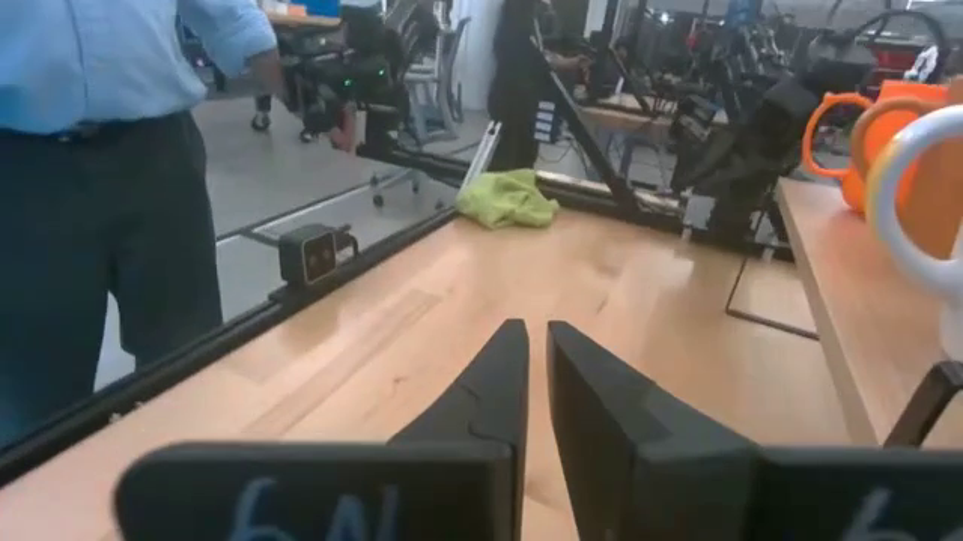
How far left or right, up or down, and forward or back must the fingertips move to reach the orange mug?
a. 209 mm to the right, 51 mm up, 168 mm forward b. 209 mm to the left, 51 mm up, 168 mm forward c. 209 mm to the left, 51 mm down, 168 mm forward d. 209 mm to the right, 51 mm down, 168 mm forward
a.

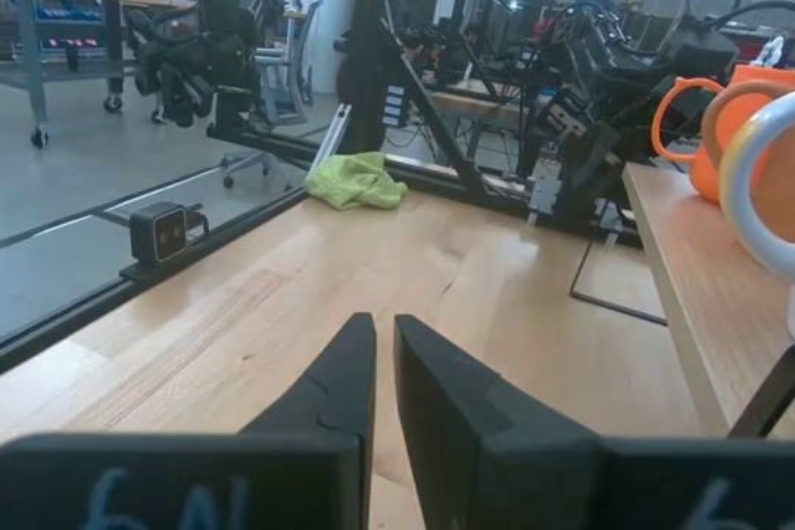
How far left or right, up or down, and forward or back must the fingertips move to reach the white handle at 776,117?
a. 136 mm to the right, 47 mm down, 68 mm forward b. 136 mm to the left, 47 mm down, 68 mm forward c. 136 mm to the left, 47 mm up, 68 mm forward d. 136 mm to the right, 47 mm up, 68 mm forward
d.

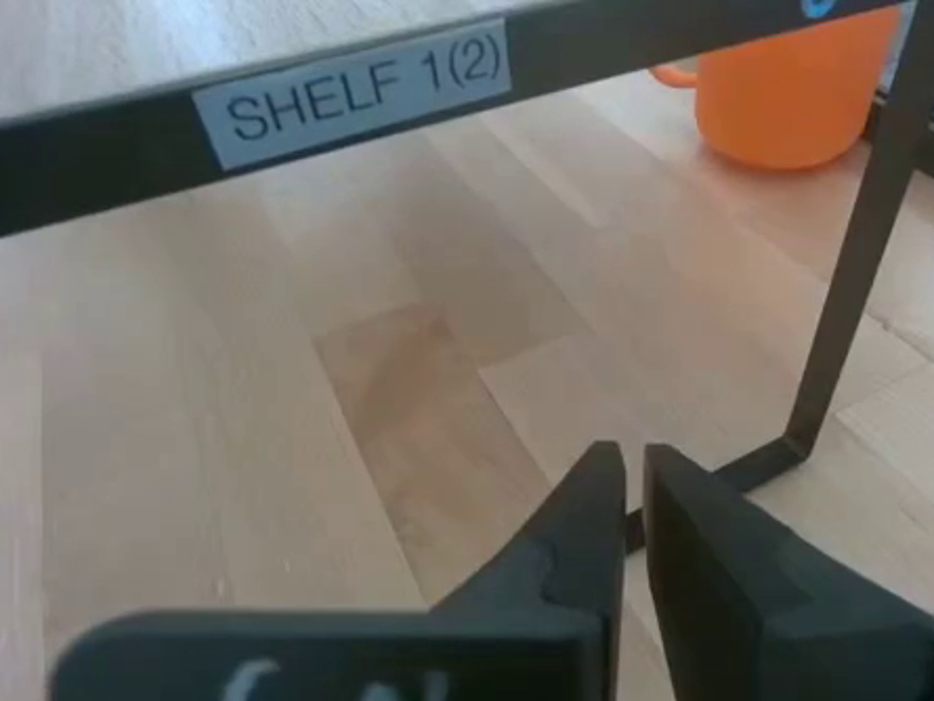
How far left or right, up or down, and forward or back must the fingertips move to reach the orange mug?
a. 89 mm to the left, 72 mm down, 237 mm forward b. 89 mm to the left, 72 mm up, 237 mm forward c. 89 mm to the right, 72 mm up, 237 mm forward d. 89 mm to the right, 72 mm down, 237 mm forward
c.

